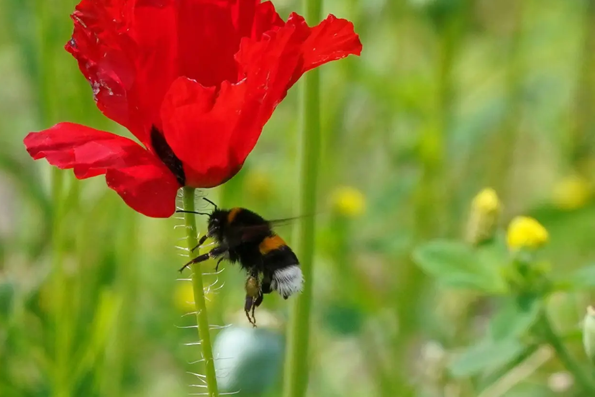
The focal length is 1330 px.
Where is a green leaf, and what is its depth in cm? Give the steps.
Position in the image: (460, 266)
Edge pixels: (415, 249), (506, 285)
Size in the image = √((506 − 415)² + (285 − 249)²) = 98 px
Actual size ≈ 1.9 cm
Distance from the camera = focal length × actual size / size in the image = 1330 × 1.9 / 98 = 25.8 cm
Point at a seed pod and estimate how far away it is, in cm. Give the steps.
Position in the image: (248, 359)
Edge pixels: (219, 387), (278, 331)
Size in the image = √((278 − 219)² + (387 − 331)²) = 81 px
Actual size ≈ 1.7 cm
Distance from the camera = focal length × actual size / size in the image = 1330 × 1.7 / 81 = 27.9 cm
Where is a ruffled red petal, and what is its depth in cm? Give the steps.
Position in the image: (247, 100)
Edge pixels: (178, 156), (337, 19)
Size in the image = √((337 − 178)² + (156 − 19)²) = 210 px
Actual size ≈ 3.0 cm
Distance from the camera = focal length × actual size / size in the image = 1330 × 3.0 / 210 = 19.0 cm
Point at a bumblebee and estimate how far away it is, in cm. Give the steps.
Position in the image: (251, 253)
Edge pixels: (204, 198), (291, 294)
Size in the image = √((291 − 204)² + (294 − 198)²) = 130 px
Actual size ≈ 2.1 cm
Distance from the camera = focal length × actual size / size in the image = 1330 × 2.1 / 130 = 21.5 cm
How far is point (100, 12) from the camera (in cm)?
19.6
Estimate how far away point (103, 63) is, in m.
0.194
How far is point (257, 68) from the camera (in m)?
0.187
